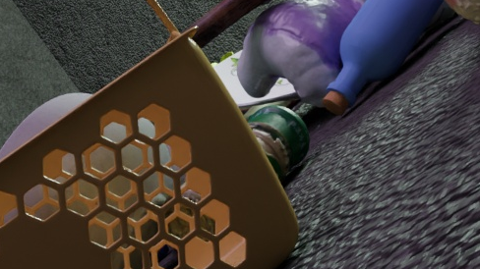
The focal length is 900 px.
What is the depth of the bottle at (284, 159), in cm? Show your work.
Endpoints: (296, 113), (202, 228)
Actual size ≈ 8.4 cm
Size in the image = √((296 − 202)² + (228 − 113)²) = 149 px
Depth = focal length × actual size ÷ size in the image = 900 × 8.4 ÷ 149 = 50.7 cm
